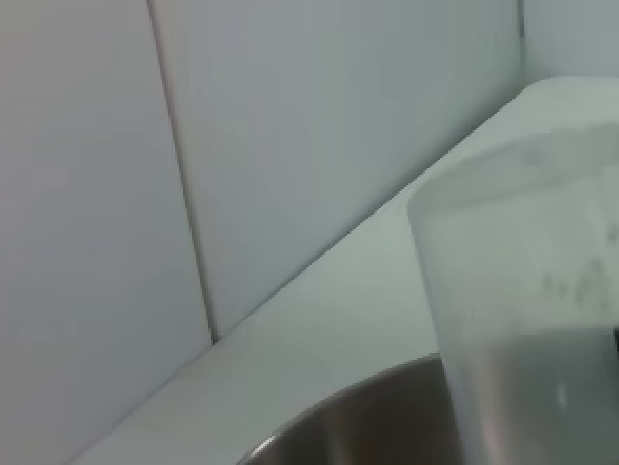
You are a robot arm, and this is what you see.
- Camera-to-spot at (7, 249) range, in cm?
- 48.5 centimetres
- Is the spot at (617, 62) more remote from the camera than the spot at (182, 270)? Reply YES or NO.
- YES
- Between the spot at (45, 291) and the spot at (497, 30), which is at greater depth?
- The spot at (497, 30)
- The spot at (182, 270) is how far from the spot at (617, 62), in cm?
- 41.0 centimetres
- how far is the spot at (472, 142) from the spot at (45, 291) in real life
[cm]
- 36.6 centimetres
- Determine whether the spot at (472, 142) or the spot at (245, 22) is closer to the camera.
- The spot at (245, 22)
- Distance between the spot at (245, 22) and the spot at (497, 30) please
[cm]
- 29.5 centimetres
